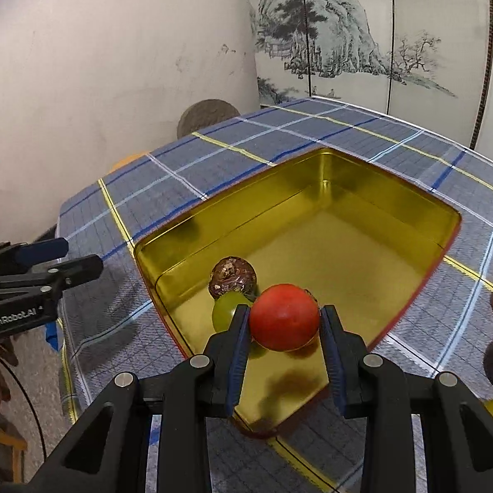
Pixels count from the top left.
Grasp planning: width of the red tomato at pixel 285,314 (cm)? Close to 3.0 cm.
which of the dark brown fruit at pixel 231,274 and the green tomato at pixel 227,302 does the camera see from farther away The dark brown fruit is farther.
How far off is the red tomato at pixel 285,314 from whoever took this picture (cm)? Depth: 10.2 cm.
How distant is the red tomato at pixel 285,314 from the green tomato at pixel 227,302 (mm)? They're about 73 mm apart.
